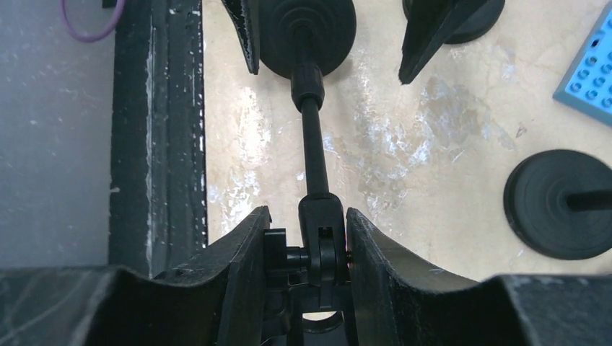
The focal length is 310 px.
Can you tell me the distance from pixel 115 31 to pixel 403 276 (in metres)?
0.46

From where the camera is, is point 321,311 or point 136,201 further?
point 136,201

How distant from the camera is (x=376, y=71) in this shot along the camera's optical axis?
0.36 meters

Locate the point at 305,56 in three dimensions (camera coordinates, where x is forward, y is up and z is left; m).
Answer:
(0.257, 0.099, 0.005)

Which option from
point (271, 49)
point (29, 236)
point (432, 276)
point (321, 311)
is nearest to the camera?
point (432, 276)

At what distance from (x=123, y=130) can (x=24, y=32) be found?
0.20 m

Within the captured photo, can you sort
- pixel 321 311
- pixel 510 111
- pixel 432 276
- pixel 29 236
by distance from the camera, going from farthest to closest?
pixel 29 236 > pixel 510 111 > pixel 321 311 > pixel 432 276

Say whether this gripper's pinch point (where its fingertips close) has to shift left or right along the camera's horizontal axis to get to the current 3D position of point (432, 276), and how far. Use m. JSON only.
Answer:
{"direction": "right", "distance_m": 0.030}

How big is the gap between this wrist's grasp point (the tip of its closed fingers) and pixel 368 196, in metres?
0.20

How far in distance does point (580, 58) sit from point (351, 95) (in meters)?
0.24

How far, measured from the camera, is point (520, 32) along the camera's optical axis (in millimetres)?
346

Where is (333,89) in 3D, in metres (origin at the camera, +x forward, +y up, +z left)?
(0.358, 0.100, -0.025)

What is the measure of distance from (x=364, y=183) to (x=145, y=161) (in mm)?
251

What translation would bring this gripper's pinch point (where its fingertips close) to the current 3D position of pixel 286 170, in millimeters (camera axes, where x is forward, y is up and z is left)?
(201, 34, 27)

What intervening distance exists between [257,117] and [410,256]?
302 mm

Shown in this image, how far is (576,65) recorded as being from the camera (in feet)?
1.05

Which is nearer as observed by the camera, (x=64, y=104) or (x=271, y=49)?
(x=271, y=49)

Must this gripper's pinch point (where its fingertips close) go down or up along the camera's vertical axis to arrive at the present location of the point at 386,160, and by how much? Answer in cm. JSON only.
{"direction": "up", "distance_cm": 4.4}

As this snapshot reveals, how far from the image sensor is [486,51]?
1.138ft

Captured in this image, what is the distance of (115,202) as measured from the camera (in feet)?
1.17

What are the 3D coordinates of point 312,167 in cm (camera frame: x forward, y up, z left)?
(16.8, 0.5, -0.1)

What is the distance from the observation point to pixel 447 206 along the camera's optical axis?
32.6 cm

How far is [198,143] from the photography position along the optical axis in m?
0.36

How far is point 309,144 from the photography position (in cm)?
18.2

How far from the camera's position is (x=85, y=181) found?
1.188 ft

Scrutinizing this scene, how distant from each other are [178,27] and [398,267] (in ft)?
1.36
